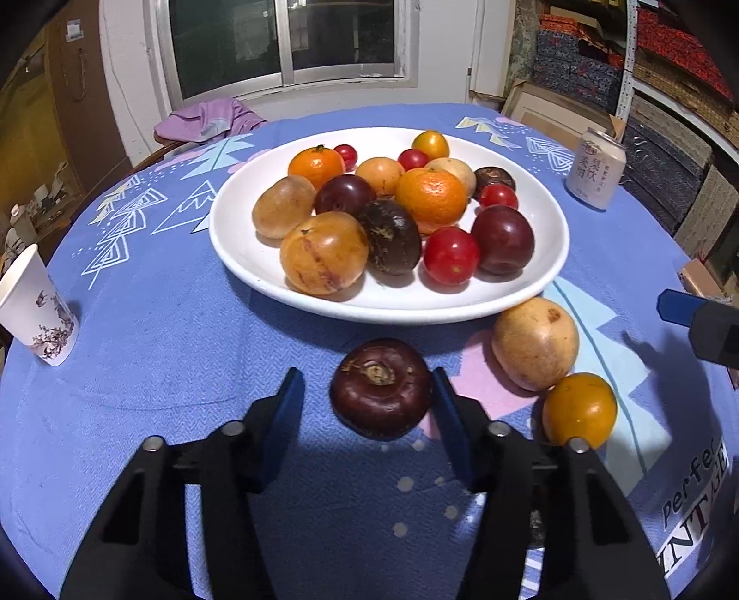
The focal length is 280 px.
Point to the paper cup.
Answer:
(35, 309)

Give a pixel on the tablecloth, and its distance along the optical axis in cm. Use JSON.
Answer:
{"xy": [185, 369], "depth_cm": 13.1}

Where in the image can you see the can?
(596,169)

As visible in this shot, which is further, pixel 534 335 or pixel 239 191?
pixel 239 191

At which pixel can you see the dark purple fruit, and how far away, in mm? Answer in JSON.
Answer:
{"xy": [380, 389], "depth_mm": 105}

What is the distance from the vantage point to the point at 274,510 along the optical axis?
9.1 centimetres

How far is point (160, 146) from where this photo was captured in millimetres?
874

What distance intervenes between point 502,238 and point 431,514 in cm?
13.4

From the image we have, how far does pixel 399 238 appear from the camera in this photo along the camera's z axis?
130 mm

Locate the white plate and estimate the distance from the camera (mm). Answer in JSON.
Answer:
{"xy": [545, 277], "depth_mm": 119}

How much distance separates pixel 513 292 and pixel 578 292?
0.299 feet

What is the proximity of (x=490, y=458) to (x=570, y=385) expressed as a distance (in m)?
0.06

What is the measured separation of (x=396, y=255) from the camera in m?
0.14

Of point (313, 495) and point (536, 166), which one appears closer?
point (313, 495)

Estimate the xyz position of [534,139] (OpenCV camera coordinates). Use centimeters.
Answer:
(29.4, -28.7, 36.9)

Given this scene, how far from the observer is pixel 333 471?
0.339ft

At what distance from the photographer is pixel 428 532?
0.278 feet

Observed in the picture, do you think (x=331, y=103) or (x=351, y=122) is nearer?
(x=351, y=122)

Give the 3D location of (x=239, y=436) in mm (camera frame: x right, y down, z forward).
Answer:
(-37, 39, 71)

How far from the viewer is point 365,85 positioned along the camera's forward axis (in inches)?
39.66

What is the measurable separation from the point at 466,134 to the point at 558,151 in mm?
166

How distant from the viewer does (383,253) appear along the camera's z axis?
0.14 meters
